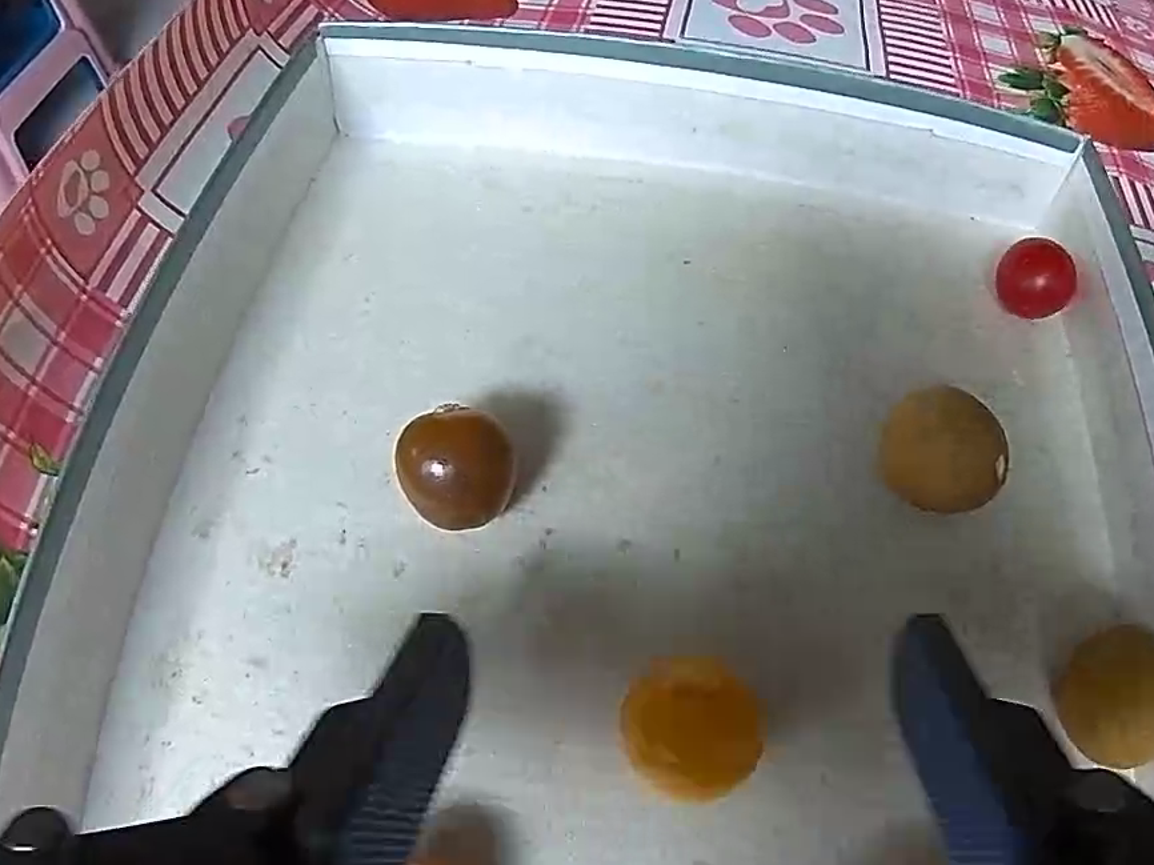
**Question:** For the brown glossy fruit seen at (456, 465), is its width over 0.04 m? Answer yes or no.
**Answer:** No.

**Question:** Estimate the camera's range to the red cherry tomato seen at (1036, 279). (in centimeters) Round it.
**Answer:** 19

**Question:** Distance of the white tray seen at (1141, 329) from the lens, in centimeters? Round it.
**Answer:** 16

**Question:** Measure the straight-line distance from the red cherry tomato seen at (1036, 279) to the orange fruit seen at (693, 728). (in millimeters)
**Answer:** 138

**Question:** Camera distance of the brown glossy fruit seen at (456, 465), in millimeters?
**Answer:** 136

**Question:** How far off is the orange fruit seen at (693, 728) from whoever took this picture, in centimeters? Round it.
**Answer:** 12

